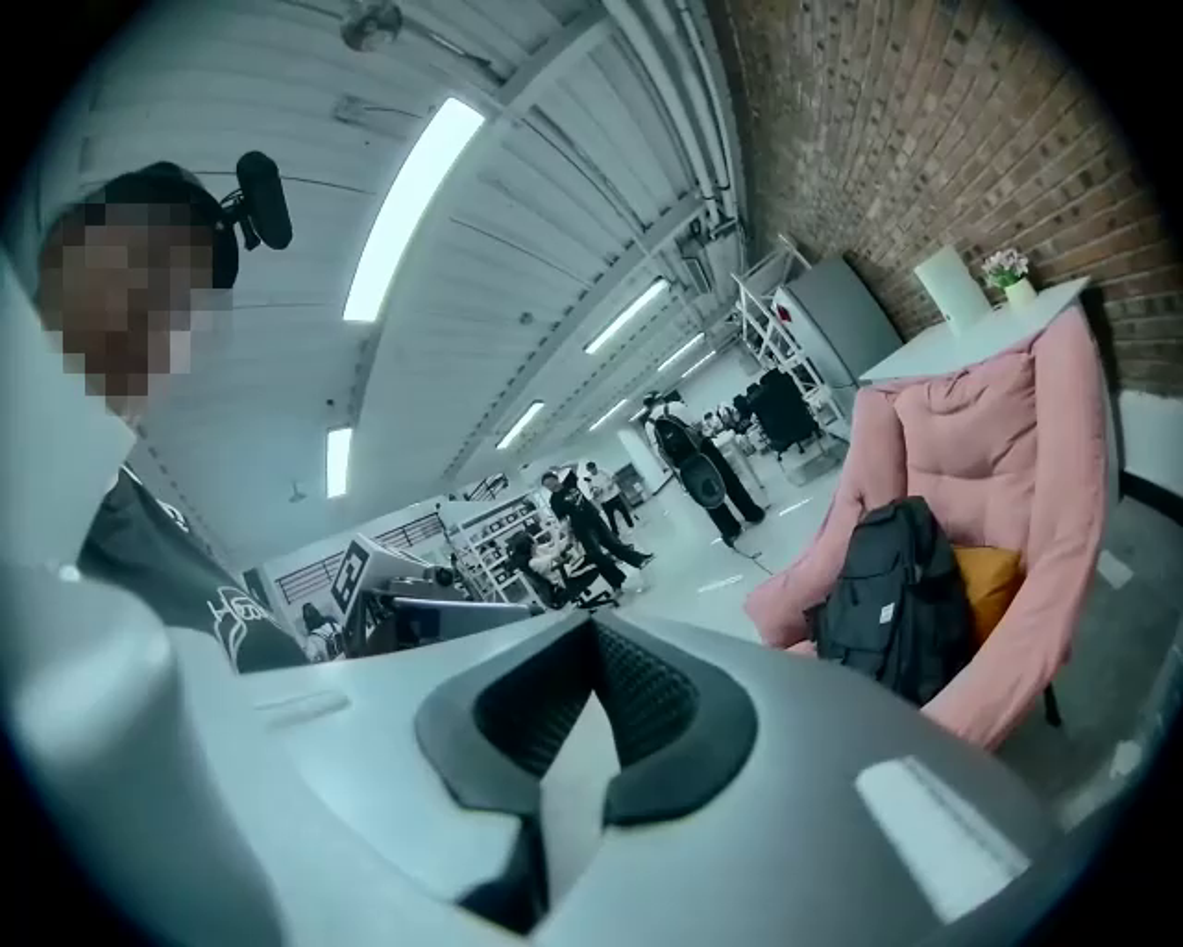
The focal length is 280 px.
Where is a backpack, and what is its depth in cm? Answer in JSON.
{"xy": [679, 442], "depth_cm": 233.5}
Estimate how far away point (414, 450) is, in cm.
328.5
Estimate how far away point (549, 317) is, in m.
2.78
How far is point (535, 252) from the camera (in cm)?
189.1
